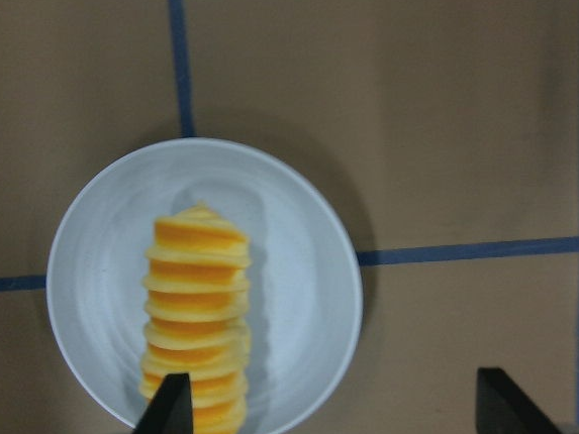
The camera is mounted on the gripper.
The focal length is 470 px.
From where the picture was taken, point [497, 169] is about 0.285 meters away.
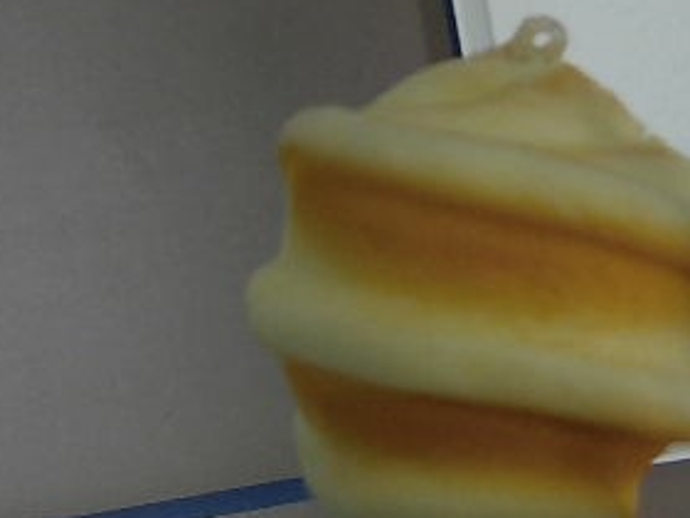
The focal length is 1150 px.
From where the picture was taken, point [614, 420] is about 0.132 meters away.
